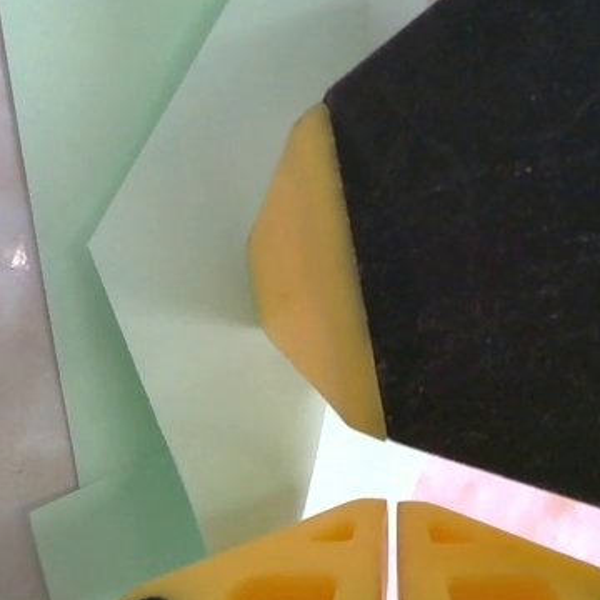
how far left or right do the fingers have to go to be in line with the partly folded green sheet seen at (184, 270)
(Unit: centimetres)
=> left by 3.5
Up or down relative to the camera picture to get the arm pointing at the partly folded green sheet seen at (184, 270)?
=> up
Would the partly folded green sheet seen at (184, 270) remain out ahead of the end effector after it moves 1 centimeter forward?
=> yes
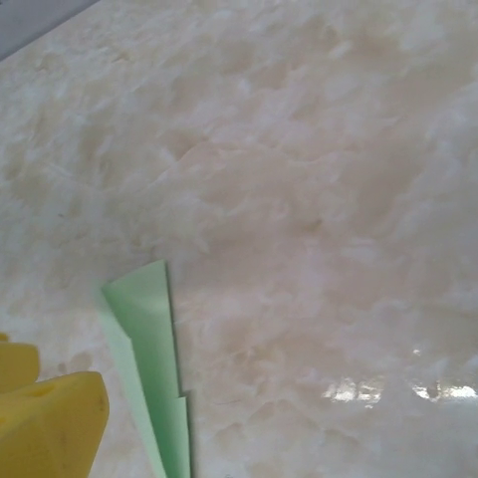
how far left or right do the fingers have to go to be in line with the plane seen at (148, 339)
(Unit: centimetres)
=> left by 10.0
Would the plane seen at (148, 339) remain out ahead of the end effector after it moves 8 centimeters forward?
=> yes
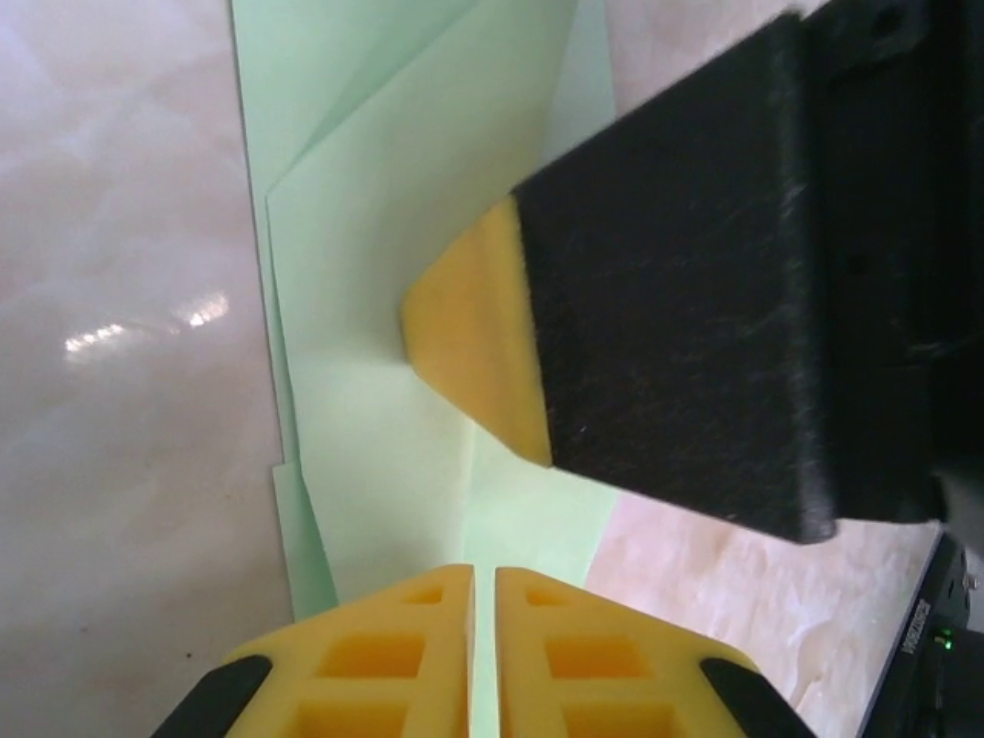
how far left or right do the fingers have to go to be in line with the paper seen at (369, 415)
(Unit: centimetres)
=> left by 2.1
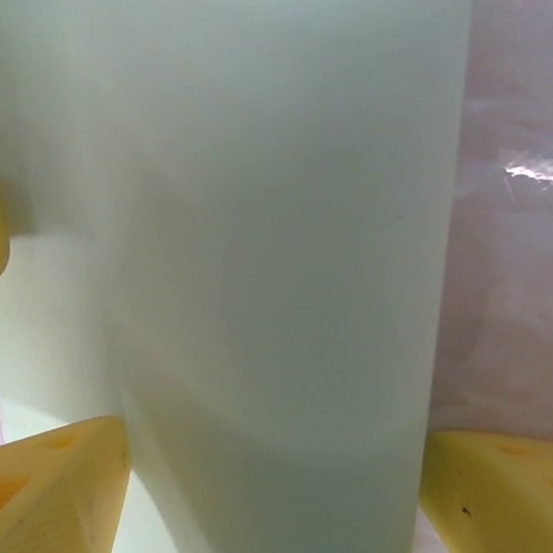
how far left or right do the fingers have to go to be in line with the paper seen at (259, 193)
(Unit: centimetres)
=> left by 0.4
